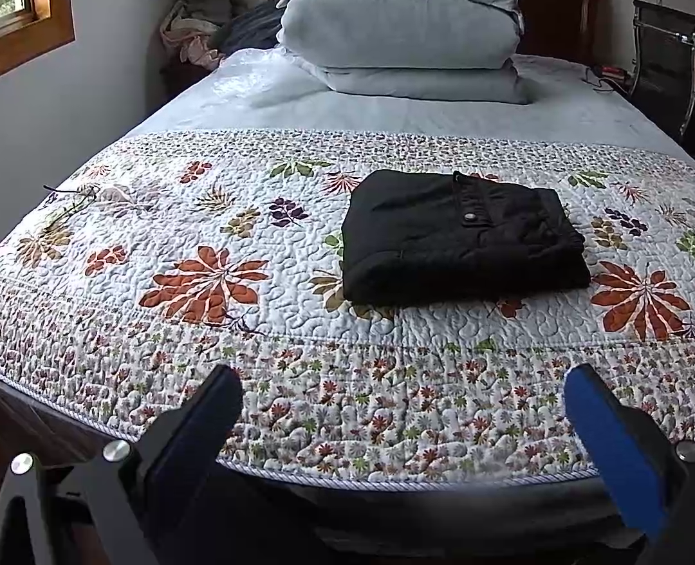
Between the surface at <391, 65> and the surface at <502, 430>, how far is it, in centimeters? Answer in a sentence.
The distance of the surface at <502, 430> from the surface at <391, 65> is about 104.5 cm.
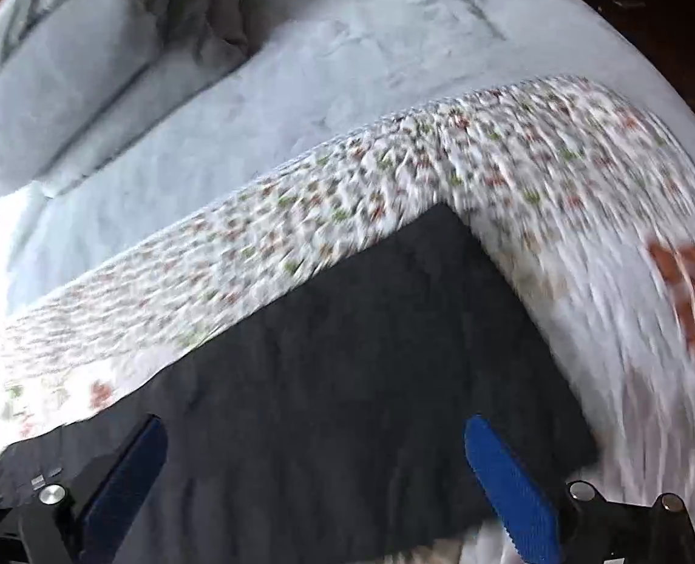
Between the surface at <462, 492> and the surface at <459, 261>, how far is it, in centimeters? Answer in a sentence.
The distance of the surface at <459, 261> from the surface at <462, 492> is about 14.9 cm.
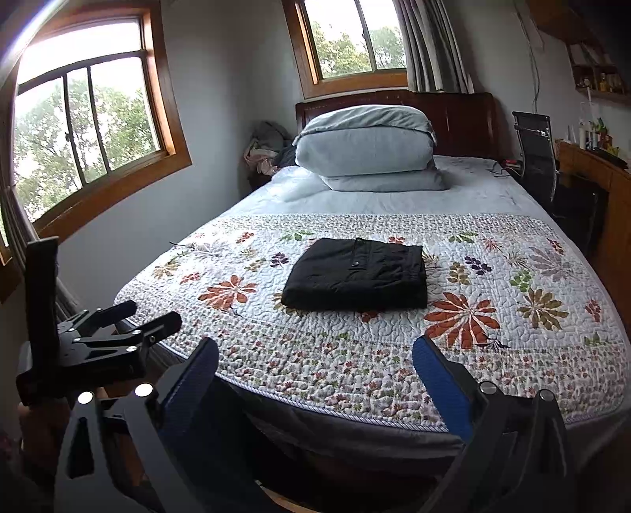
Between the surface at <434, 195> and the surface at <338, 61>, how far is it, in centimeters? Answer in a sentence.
The distance of the surface at <338, 61> from the surface at <434, 195> is about 181.6 cm.
